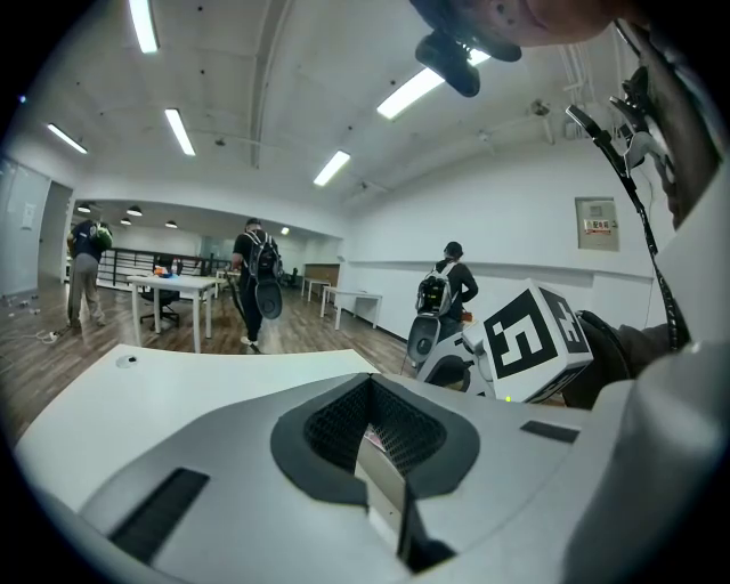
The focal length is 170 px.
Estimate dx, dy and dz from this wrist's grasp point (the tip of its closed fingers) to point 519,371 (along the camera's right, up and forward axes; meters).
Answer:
(0.093, -0.001, -0.024)

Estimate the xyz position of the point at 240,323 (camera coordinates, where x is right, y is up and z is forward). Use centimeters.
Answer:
(-204.6, -54.9, 238.4)

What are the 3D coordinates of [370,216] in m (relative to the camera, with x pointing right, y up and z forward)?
(0.060, 1.750, 3.944)

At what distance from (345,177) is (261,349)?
368.2 centimetres

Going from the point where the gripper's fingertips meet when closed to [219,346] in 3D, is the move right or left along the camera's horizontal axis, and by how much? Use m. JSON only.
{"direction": "left", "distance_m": 1.720}

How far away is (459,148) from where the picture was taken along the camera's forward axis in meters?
1.93

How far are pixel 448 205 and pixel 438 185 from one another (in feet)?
1.50

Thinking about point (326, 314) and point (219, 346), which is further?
point (326, 314)

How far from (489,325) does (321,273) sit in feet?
20.64

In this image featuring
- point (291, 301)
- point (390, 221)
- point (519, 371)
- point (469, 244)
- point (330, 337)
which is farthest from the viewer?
point (291, 301)

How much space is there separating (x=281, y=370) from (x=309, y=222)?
4357 millimetres

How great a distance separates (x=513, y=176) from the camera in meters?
1.51

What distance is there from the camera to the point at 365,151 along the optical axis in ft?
8.38

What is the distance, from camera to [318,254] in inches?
241.38

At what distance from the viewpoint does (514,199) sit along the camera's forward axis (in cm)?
154.0

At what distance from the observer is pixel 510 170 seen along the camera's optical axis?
1532mm

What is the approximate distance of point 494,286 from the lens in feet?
6.04

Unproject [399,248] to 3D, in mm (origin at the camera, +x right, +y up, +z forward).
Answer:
(594, 764, 3119)

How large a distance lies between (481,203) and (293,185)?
404.0 cm

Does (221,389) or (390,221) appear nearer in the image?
(221,389)

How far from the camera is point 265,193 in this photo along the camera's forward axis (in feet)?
11.16

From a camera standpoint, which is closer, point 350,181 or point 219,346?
point 219,346

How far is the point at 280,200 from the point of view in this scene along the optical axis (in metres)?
3.62

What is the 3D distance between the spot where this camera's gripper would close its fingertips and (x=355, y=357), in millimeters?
504

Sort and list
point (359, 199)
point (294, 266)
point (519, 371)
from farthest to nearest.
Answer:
point (294, 266) → point (359, 199) → point (519, 371)

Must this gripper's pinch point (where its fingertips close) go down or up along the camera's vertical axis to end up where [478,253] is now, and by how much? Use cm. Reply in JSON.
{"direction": "up", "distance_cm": 50.5}

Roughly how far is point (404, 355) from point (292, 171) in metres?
4.49
